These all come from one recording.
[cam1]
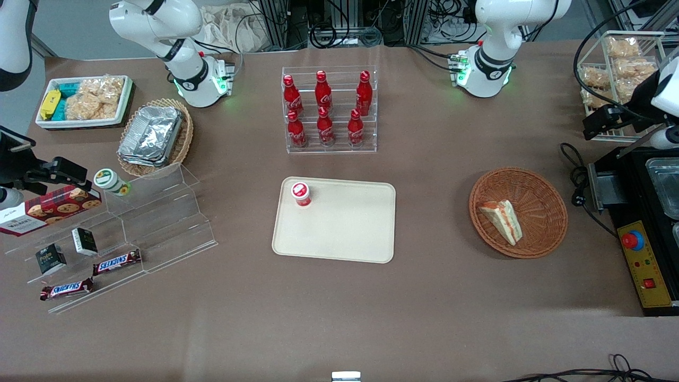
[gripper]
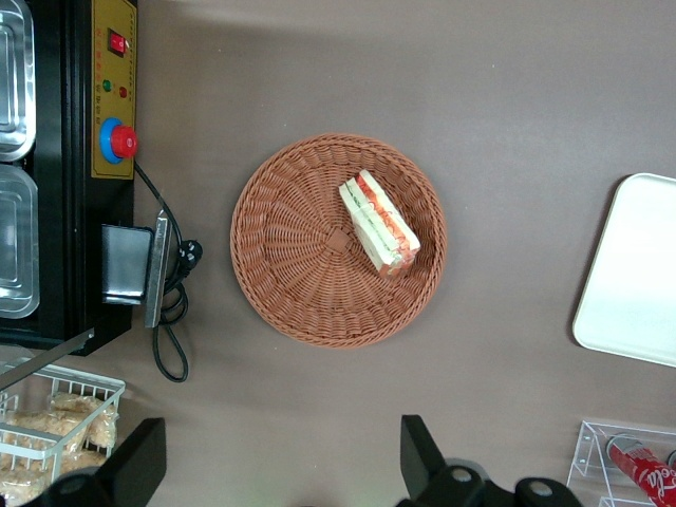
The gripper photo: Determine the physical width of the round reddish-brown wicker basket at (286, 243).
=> I'd estimate 293 mm.
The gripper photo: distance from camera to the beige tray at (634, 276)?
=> Looks like 595 mm.
